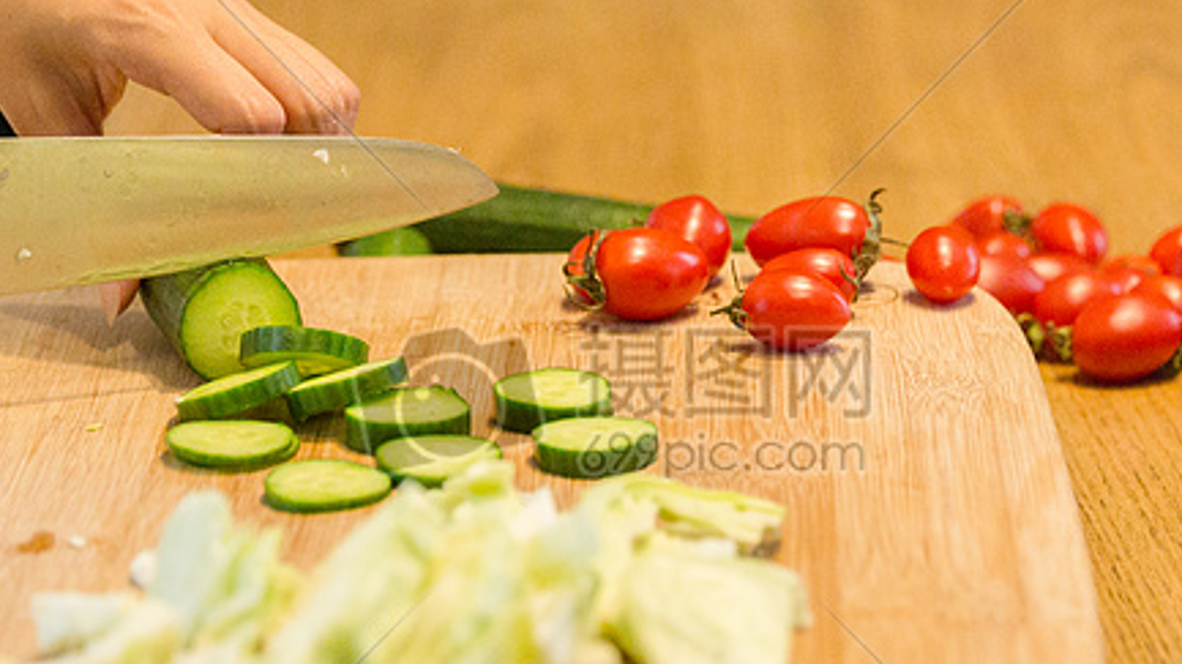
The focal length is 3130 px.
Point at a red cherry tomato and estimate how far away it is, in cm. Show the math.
Location: (817, 230)
Opposite edges: (746, 233), (877, 228)
Span in pixels = √((877 - 746)² + (233 - 228)²) = 131 px
True span ≈ 3.4 cm
Distance = focal length · true span / span in pixels = 3130 · 3.4 / 131 = 81.2 cm
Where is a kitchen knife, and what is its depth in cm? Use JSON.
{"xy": [107, 206], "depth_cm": 78.3}
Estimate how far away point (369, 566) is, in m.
0.62
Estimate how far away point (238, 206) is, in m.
0.79
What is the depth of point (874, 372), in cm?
76.8
